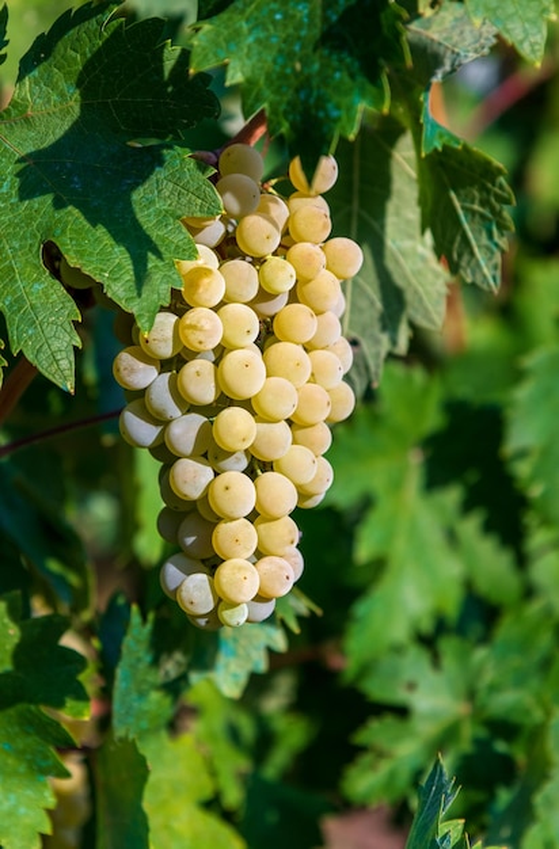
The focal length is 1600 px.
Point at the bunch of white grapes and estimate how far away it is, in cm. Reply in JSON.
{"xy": [244, 388], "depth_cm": 55.8}
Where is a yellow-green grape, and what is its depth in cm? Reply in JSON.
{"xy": [196, 536], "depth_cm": 57.7}
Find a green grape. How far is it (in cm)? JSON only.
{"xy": [232, 495], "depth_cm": 56.0}
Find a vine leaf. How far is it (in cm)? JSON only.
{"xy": [386, 244], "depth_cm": 67.1}
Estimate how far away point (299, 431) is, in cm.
58.4
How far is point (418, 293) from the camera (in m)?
0.68
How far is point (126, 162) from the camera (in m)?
0.57
